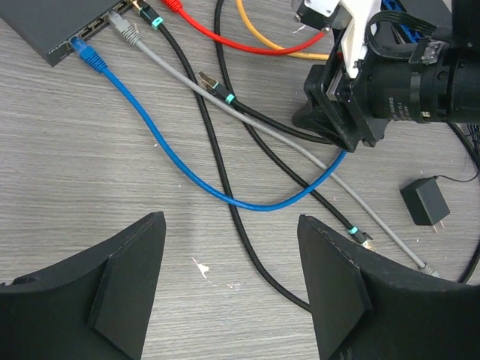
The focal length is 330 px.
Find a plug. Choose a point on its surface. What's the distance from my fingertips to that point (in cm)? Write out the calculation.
Where the fingertips would meet: at (229, 220), depth ≈ 14.9 cm
Plug: at (422, 196), depth ≈ 37.5 cm
Forward = object depth - fingertip depth = 37.5 - 14.9 = 22.6 cm
Right of the fingertips ≈ 22.0 cm
Down from the fingertips ≈ 0.0 cm
Total distance = sqrt(forward^2 + right^2 + down^2) = sqrt(22.6^2 + 22.0^2 + 0.0^2) = 31.5 cm
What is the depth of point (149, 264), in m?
0.124
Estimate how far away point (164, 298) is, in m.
0.301
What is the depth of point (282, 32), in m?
0.372
